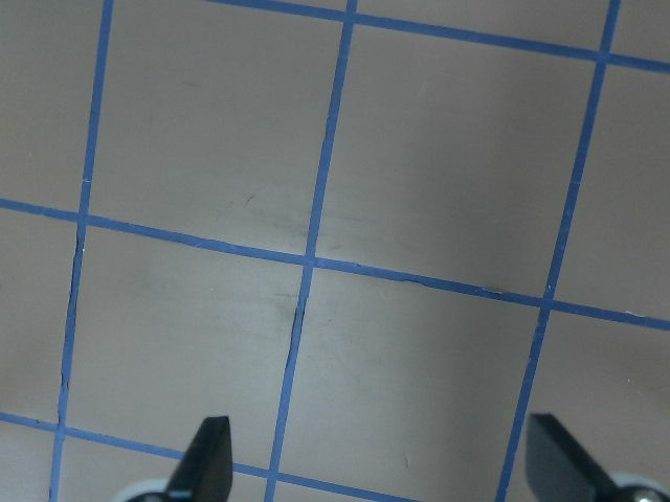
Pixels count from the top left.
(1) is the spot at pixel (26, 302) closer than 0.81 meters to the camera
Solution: yes
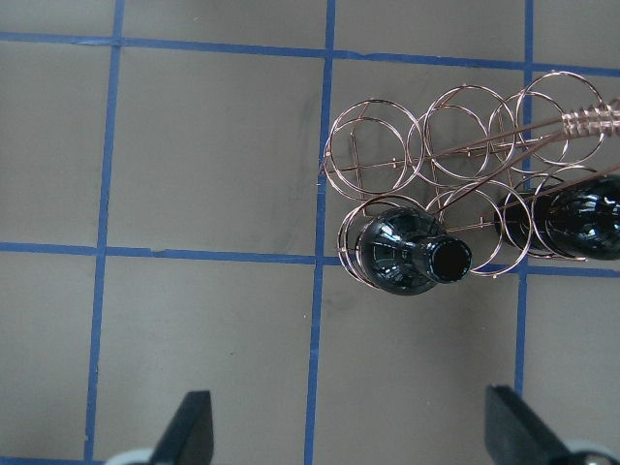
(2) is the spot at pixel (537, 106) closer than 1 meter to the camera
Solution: yes
